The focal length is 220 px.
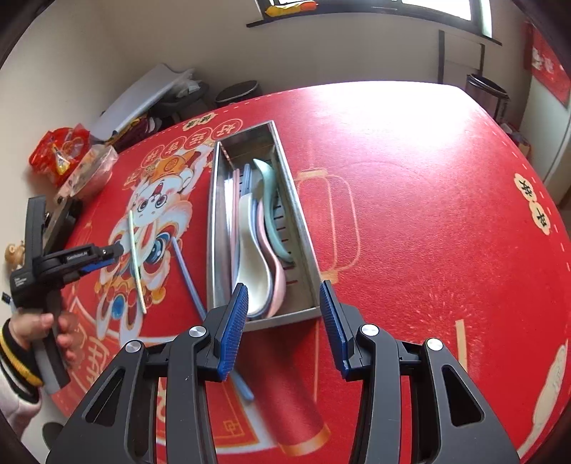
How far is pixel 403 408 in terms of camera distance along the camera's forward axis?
11.8 cm

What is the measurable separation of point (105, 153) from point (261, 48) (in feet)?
2.952

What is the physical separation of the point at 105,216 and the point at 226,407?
0.467 m

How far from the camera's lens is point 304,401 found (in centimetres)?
14.5

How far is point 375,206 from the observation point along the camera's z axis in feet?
0.736

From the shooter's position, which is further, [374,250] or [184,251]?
[184,251]

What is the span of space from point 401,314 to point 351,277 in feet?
0.192

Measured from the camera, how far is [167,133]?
1.668ft

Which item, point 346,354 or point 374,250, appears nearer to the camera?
point 346,354

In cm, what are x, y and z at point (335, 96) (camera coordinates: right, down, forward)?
(11.3, -29.3, 38.1)

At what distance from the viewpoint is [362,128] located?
0.303 meters

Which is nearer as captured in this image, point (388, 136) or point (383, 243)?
point (383, 243)

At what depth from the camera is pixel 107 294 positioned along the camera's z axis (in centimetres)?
26.2

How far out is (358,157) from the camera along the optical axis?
0.885 feet

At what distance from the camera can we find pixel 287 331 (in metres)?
0.183

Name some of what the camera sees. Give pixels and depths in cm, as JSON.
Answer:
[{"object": "blue chopstick", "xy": [187, 275], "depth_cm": 23.6}, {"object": "steel utensil tray", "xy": [303, 228], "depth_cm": 18.5}]

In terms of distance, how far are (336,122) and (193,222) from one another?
0.899 feet

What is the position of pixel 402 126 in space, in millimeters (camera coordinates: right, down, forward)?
(196, -179, 287)
